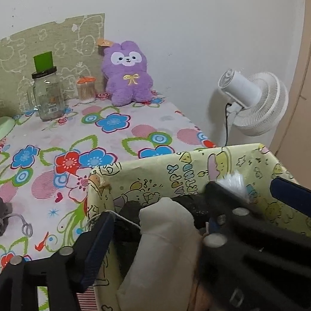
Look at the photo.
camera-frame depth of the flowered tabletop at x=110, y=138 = 36.7 cm
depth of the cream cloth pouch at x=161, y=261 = 10.0 cm
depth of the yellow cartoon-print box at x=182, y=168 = 17.5 cm
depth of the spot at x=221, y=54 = 64.7 cm
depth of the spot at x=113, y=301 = 7.8 cm
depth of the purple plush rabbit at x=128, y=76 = 46.8 cm
